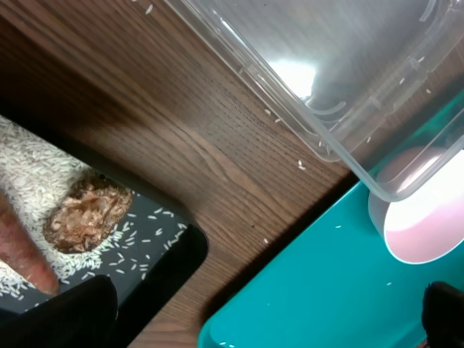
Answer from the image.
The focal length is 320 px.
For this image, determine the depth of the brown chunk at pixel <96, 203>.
218 millimeters
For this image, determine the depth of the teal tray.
376 millimeters
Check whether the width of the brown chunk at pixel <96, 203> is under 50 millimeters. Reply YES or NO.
YES
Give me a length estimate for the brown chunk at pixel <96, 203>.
63 millimeters
